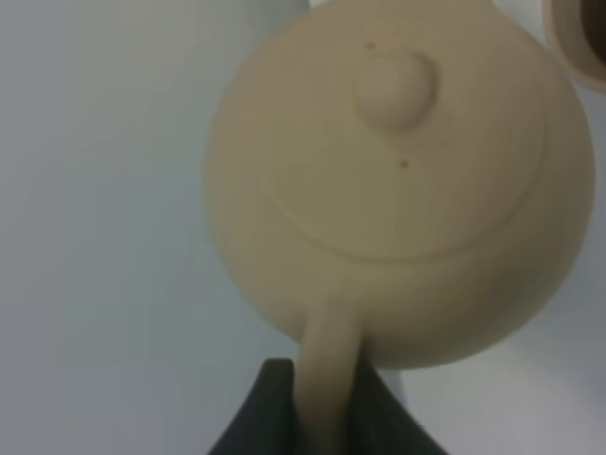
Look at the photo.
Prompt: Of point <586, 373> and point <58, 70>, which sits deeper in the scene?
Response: point <58, 70>

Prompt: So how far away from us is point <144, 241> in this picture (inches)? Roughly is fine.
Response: 13 in

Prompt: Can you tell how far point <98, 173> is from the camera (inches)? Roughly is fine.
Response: 13 in

